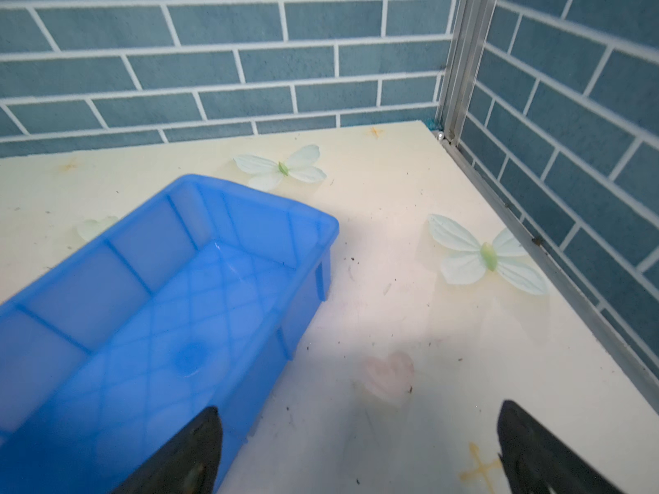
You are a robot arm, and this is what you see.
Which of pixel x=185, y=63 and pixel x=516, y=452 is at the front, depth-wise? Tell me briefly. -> It looks like pixel x=516, y=452 is nearer.
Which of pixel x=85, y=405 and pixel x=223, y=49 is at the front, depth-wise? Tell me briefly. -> It looks like pixel x=85, y=405 is nearer.
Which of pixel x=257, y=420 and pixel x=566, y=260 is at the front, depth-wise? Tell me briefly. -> It looks like pixel x=257, y=420 is nearer.
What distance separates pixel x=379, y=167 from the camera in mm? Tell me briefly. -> The depth is 341 mm.
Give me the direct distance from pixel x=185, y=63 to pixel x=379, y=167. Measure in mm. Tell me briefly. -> Approximately 269 mm.
